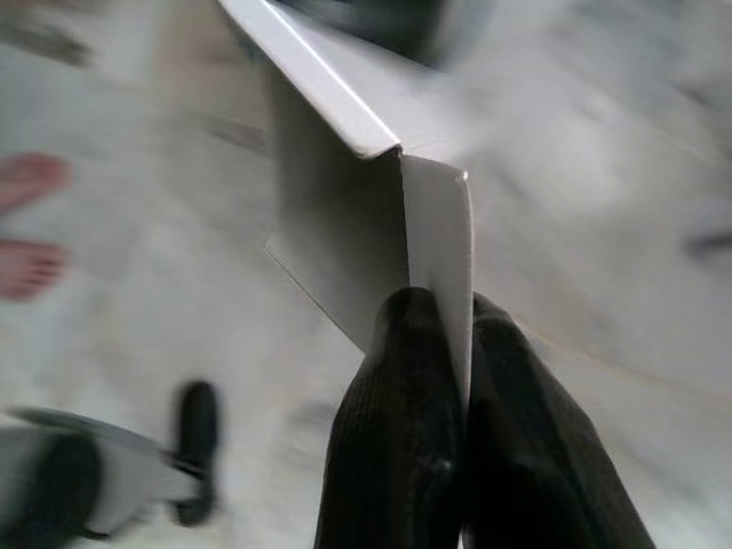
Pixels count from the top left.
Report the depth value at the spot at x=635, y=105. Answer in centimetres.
75.2cm or so.

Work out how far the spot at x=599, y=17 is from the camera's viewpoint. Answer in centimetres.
77.0cm from the camera.

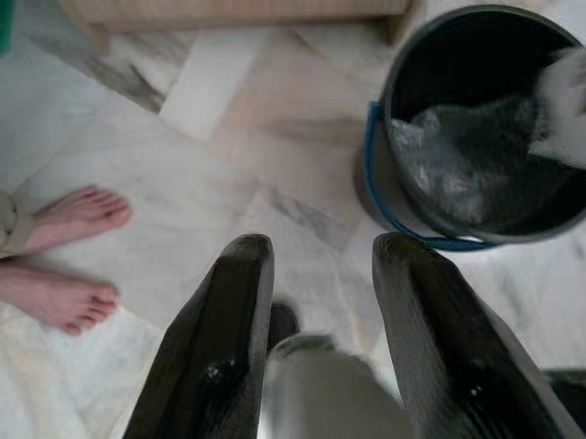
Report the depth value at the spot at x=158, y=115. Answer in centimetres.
68.9cm or so.

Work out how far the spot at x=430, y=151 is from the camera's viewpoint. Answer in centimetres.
62.5cm from the camera.

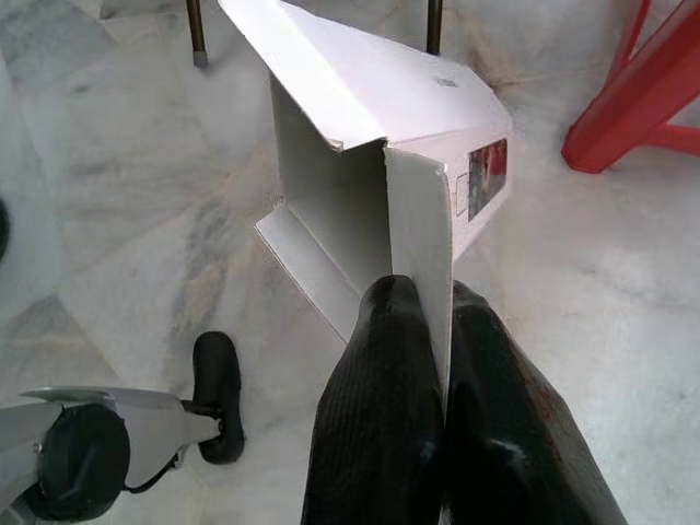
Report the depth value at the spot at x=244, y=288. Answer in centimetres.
71.8cm or so.

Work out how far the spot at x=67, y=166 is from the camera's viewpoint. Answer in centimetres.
83.7cm from the camera.

